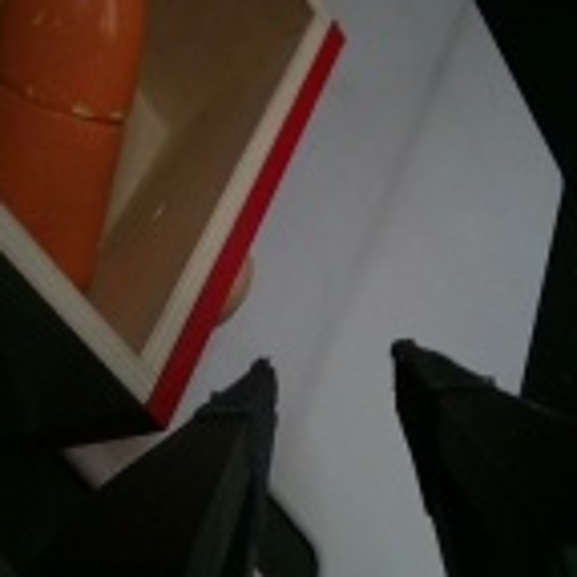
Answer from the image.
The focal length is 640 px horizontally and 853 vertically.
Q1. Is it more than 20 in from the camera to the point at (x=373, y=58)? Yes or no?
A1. no

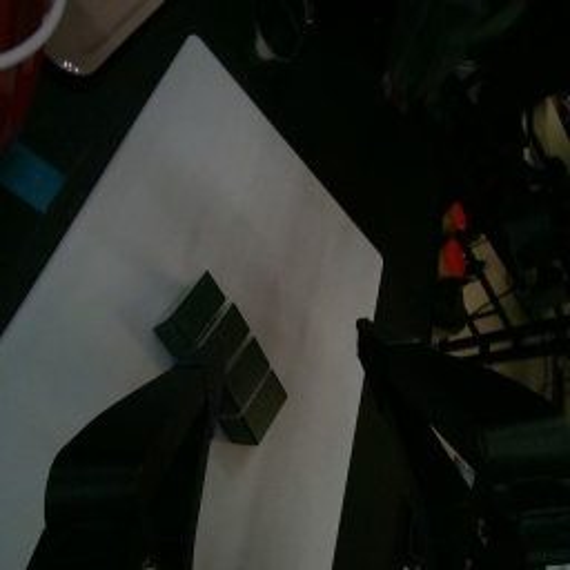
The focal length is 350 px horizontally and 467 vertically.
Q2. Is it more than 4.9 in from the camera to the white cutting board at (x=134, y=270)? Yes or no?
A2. yes

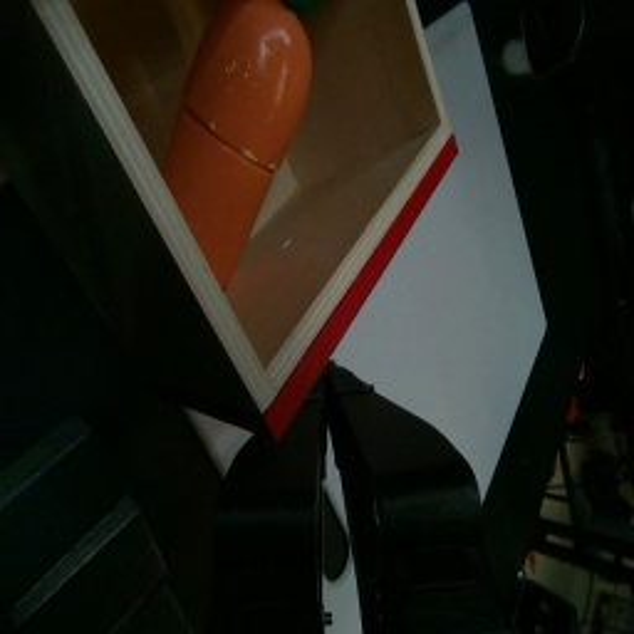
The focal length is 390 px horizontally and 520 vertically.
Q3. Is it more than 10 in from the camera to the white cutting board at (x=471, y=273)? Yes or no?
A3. yes

